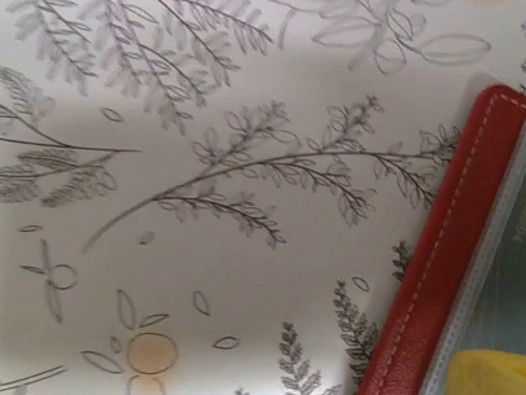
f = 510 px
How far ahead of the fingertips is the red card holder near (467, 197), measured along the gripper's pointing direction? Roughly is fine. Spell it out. five centimetres
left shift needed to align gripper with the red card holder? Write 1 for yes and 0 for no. 0
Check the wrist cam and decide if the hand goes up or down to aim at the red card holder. up
